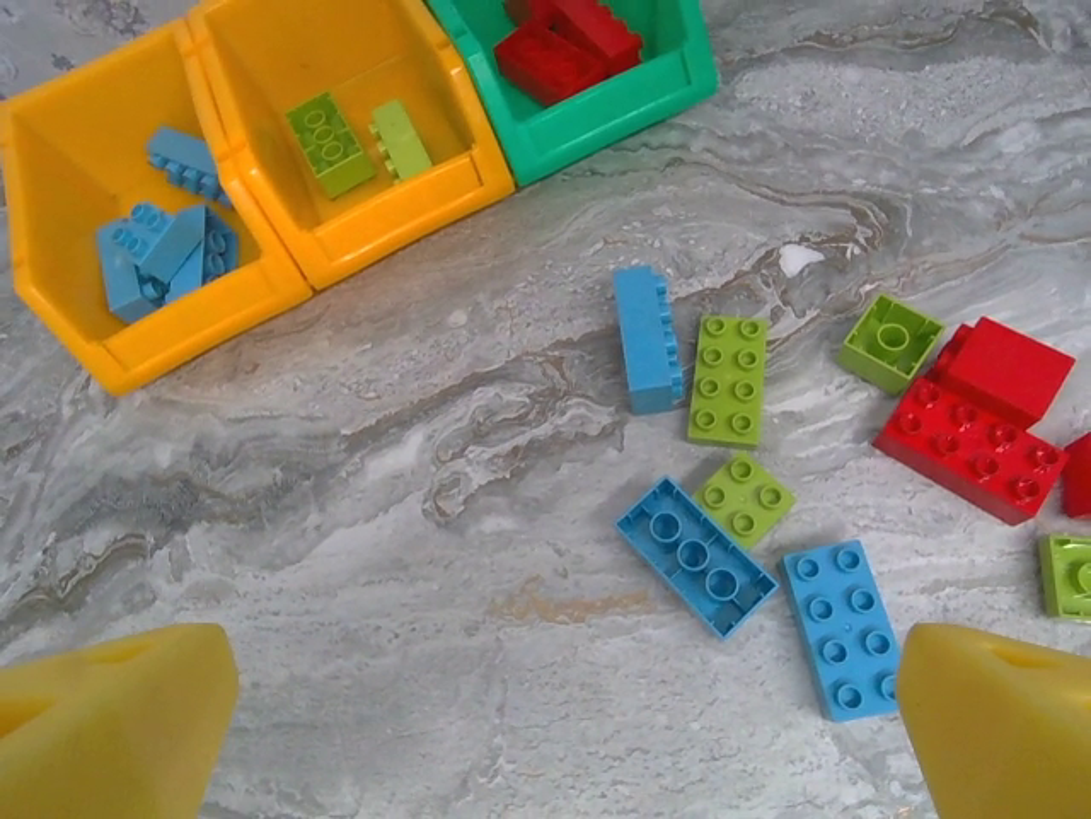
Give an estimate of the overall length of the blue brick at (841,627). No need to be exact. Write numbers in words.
Sixty-four millimetres.
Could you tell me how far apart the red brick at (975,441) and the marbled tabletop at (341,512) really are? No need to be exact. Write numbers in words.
Two hundred eighty-eight millimetres.
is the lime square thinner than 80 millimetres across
Yep.
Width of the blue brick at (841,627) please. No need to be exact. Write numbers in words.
Thirty-four millimetres.
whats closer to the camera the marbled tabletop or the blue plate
The blue plate.
